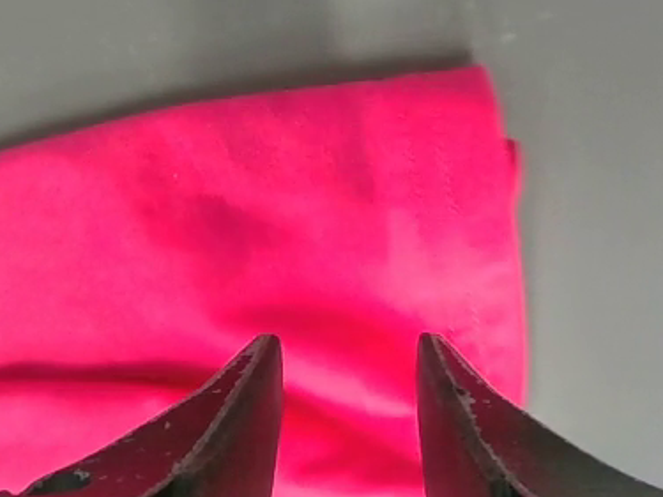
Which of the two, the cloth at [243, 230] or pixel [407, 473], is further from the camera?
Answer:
pixel [407, 473]
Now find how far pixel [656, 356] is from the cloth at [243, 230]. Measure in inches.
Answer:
5.1 in
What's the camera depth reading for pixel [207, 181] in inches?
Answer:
6.1 in
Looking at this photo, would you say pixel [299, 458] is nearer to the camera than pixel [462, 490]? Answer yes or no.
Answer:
no
